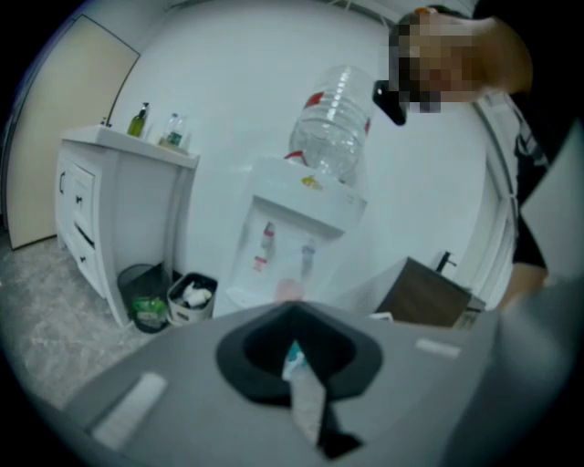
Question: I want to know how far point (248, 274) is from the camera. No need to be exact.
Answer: 387 mm

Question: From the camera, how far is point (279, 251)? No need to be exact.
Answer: 371 mm

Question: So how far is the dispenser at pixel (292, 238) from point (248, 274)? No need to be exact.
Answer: 169 mm

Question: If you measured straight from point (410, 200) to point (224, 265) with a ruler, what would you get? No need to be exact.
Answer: 993 mm

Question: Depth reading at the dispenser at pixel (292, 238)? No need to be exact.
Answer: 365 mm

